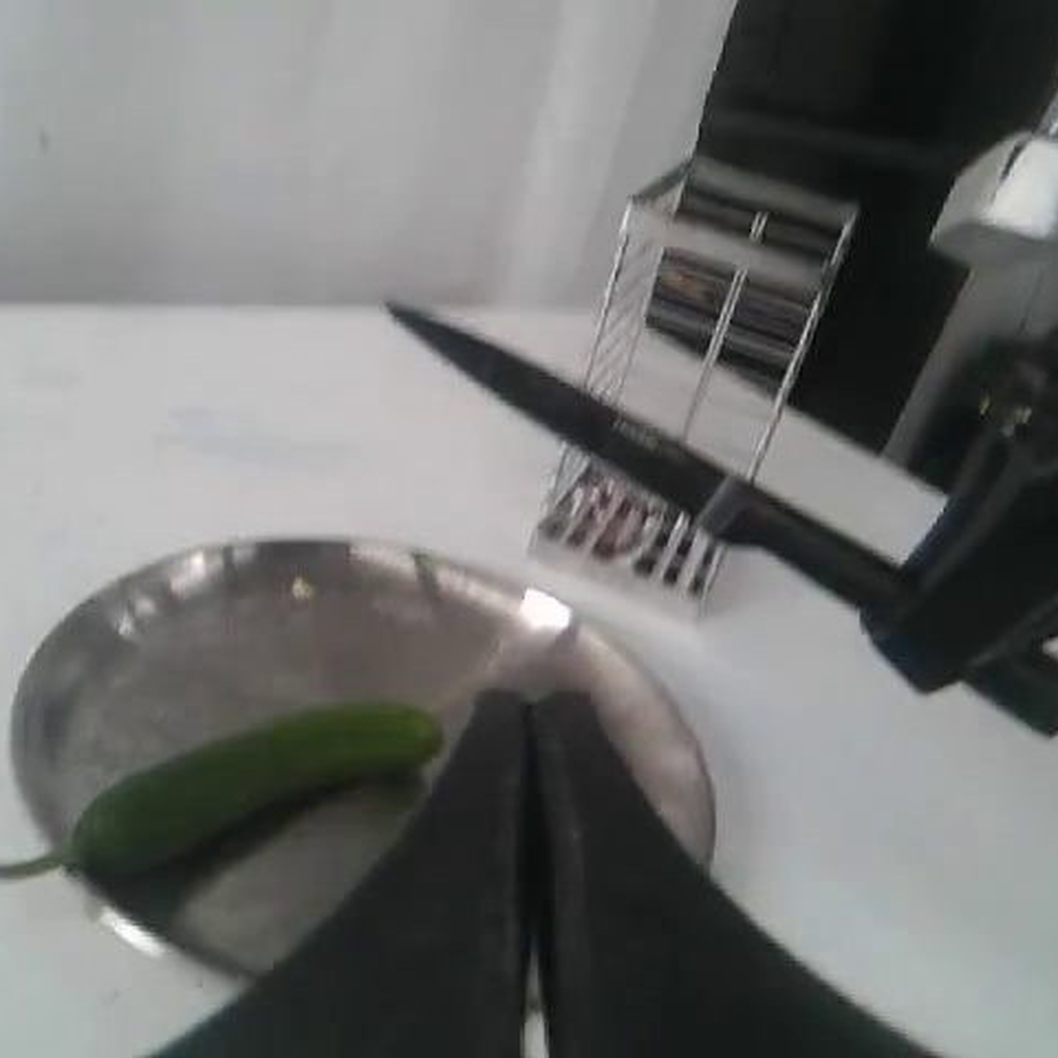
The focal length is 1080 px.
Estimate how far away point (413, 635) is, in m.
0.466
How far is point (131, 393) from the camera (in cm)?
65.5
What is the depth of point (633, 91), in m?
1.103
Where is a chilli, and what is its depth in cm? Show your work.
Position in the image: (245, 779)
Edge pixels: (194, 747), (226, 834)
Size in the image = √((226 - 194)² + (834 - 747)²) = 93 px
Actual size ≈ 3.2 cm
Depth = focal length · actual size / size in the image = 1080 · 3.2 / 93 = 37.2 cm
